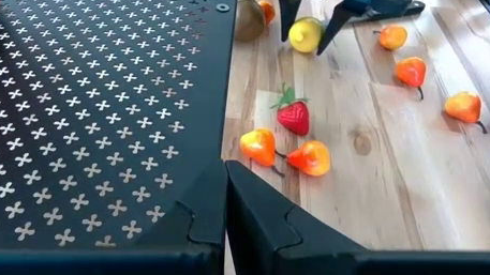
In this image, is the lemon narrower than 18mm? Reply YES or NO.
NO
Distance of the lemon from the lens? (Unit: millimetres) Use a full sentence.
The lemon appears at a camera distance of 428mm.
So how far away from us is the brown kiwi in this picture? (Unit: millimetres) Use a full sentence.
From the viewpoint of this photo, the brown kiwi is 442mm away.
